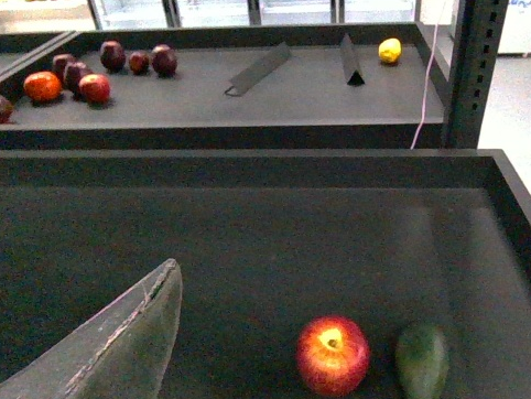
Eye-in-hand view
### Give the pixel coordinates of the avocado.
(423, 365)

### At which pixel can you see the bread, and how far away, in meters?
I can't tell, because I don't see any bread.

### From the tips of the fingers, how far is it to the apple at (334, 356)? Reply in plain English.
0.390 m.

